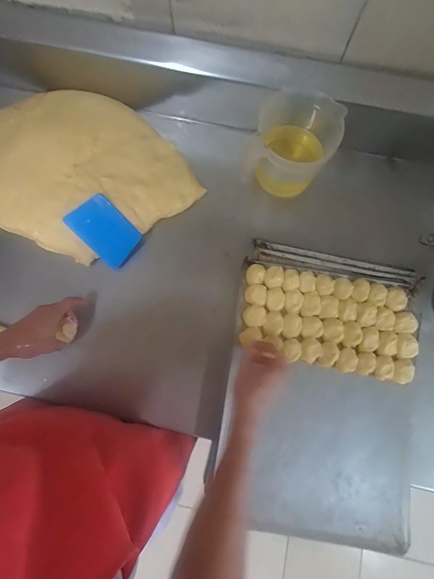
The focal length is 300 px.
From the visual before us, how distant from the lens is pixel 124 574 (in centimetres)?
33.7

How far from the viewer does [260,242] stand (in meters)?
0.618

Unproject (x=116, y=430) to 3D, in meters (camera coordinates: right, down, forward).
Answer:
(-0.159, 0.222, 0.479)

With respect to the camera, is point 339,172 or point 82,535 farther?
point 339,172

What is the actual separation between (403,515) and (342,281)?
404 mm

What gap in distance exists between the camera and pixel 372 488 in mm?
516

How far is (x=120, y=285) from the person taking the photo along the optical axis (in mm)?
608

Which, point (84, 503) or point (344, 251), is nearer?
point (84, 503)

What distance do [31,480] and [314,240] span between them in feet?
1.957

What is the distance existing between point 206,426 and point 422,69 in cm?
74.2

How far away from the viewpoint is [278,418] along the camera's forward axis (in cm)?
54.0

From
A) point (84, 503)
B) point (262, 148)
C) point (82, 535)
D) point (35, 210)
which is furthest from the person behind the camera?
point (35, 210)

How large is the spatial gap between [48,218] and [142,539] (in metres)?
0.541

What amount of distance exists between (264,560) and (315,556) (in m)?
0.206

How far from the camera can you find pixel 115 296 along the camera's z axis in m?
0.606

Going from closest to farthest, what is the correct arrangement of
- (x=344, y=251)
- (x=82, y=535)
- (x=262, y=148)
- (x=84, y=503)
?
(x=82, y=535)
(x=84, y=503)
(x=262, y=148)
(x=344, y=251)

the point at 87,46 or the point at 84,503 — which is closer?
the point at 84,503

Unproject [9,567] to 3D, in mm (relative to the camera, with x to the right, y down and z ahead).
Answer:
(-127, 170, 185)

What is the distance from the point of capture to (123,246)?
0.604 metres

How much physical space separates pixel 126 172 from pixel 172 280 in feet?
0.772

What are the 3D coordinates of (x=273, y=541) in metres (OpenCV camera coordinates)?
(0.228, 1.014, 1.221)

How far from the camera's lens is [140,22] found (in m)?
0.530

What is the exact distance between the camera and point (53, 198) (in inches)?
22.53
